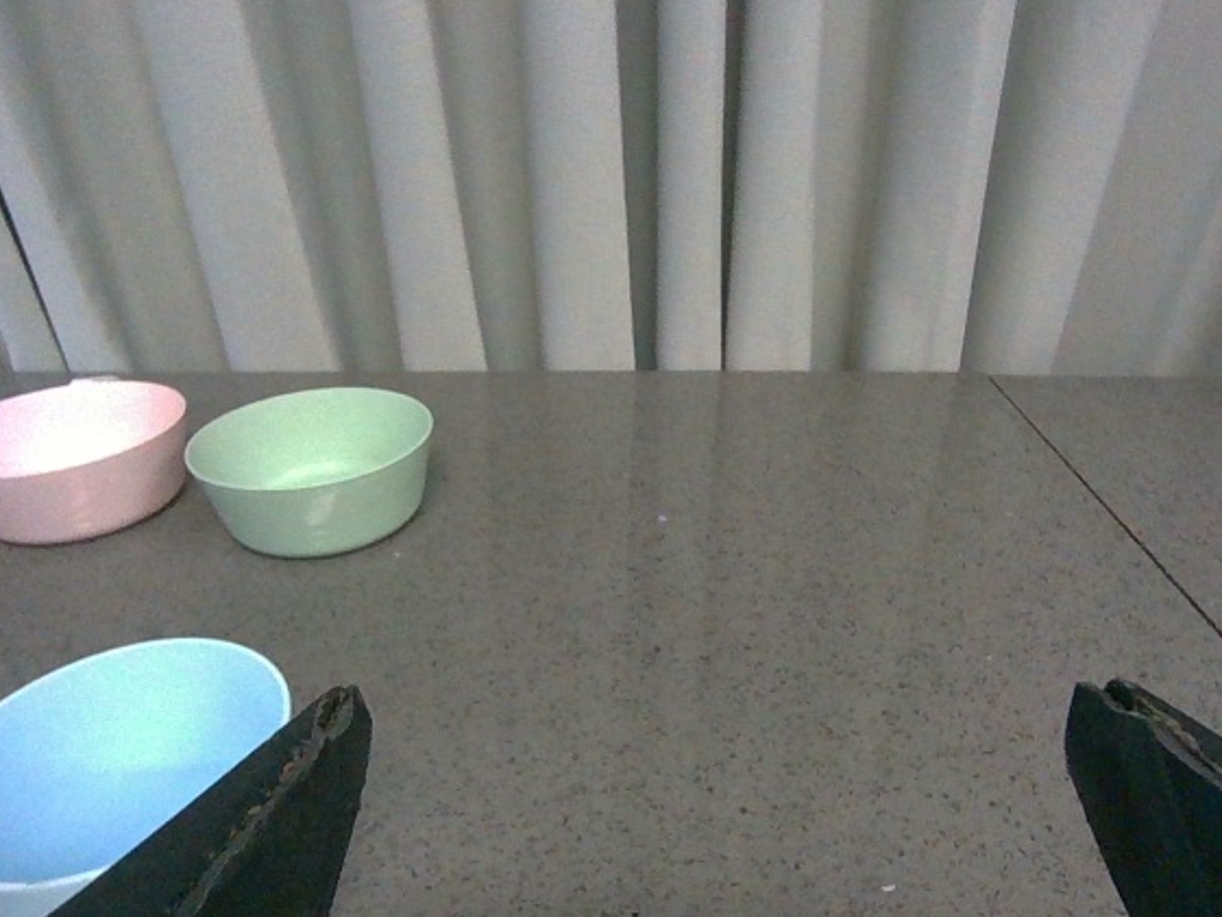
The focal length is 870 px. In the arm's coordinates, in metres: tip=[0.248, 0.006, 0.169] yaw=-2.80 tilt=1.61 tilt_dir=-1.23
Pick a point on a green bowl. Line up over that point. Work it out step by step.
Green bowl: pixel (271, 467)
Where the gripper would land: below the picture
Error right in the picture ~ -0.205 m
Error up in the picture ~ 0.352 m
Picture right, in the arm's axes = (cos(yaw), sin(yaw)) = (cos(-2.80), sin(-2.80)) = (-0.942, -0.335)
Picture up, in the arm's axes = (-sin(yaw), cos(yaw)) = (0.335, -0.942)
Move = error right * picture right + error up * picture up = -0.205 * (-0.942, -0.335) + 0.352 * (0.335, -0.942) = (0.311, -0.263) m
New position = tip + move = (0.248, 0.006) + (0.311, -0.263) = (0.559, -0.257) m
Distance to move = sqrt(0.311**2 + (-0.263)**2) = 0.407 m
Lined up before moving (within 0.02 m)? 0.407 >= 0.02, so no
